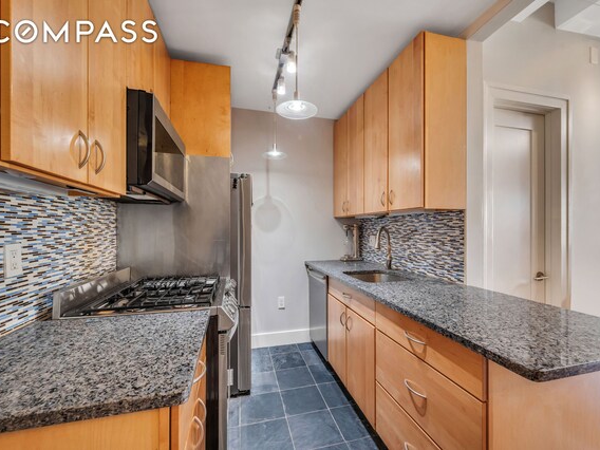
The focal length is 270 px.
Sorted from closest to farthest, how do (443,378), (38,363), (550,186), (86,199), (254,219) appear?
1. (38,363)
2. (443,378)
3. (86,199)
4. (550,186)
5. (254,219)

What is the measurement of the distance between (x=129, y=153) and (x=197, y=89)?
3.44 feet

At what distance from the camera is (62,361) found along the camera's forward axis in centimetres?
77

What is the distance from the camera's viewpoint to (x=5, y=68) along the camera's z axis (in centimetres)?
59

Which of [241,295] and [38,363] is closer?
[38,363]

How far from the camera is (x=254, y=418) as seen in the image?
5.86 ft

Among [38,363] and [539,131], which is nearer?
[38,363]

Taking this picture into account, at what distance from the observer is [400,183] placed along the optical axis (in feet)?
5.94

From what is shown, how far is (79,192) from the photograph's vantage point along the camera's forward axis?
1162mm

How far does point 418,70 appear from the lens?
161cm

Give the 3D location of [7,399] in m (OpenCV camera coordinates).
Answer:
(-0.63, 0.38, 0.60)

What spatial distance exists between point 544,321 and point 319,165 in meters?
2.39

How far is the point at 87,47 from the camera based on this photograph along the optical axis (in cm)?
90

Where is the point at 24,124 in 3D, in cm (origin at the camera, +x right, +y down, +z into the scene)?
(-62, -23, 63)

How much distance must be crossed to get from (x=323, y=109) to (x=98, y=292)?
242 cm

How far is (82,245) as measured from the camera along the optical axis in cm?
140

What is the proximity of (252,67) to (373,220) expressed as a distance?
70.1 inches

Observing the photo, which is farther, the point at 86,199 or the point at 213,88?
the point at 213,88

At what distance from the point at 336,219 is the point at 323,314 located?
3.66 feet

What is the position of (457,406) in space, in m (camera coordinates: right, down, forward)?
(0.57, 0.65, 0.95)

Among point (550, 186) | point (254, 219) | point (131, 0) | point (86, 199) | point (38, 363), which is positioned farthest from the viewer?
point (254, 219)

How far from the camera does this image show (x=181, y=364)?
74cm

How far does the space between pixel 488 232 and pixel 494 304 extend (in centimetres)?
70
